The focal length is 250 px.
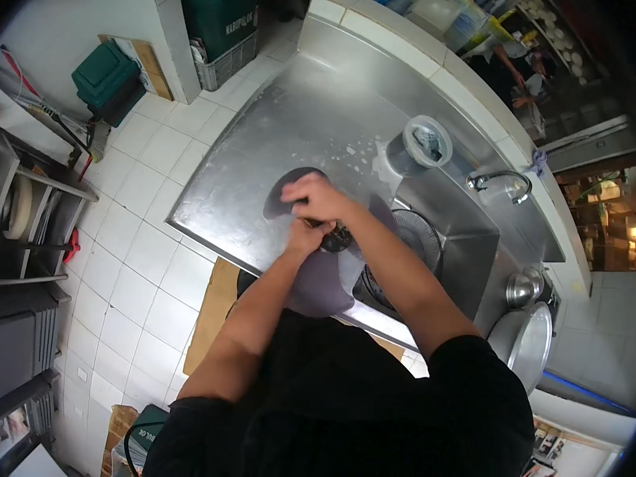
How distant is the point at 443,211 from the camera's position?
998 millimetres

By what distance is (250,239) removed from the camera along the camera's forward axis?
55.5 centimetres

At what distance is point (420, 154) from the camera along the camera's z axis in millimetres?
558

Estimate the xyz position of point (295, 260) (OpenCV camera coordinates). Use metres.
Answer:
(-0.044, 0.043, 0.475)

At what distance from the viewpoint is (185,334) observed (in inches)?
45.00

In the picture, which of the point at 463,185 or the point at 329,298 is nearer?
the point at 329,298

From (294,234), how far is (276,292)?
15.1 centimetres

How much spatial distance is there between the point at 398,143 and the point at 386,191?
0.536ft

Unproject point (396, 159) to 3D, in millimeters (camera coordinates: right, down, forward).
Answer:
(231, -235, 668)

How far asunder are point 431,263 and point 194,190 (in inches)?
39.50

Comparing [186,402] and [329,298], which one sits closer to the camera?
[186,402]

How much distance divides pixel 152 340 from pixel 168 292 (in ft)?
1.063

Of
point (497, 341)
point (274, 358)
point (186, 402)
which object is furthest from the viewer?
point (274, 358)

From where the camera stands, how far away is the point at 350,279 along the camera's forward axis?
604mm

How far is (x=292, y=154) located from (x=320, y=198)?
0.195m

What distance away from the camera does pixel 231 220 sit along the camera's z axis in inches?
21.53

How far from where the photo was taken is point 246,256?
0.551 metres

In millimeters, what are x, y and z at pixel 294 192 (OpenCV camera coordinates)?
(-49, -99, 518)

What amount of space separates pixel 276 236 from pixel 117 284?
1.169 m

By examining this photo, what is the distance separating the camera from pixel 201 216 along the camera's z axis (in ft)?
1.732

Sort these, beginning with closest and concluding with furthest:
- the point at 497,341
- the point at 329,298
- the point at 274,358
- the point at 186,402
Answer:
the point at 186,402, the point at 329,298, the point at 497,341, the point at 274,358

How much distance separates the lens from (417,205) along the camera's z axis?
3.483ft
